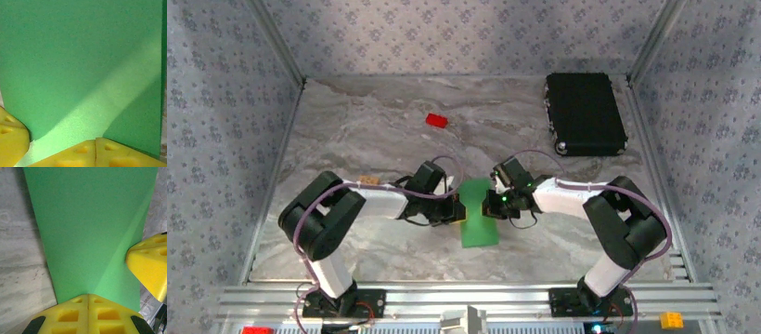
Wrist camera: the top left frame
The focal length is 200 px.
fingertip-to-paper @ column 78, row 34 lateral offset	0.7 cm to the left
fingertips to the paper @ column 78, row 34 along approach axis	1.3 cm
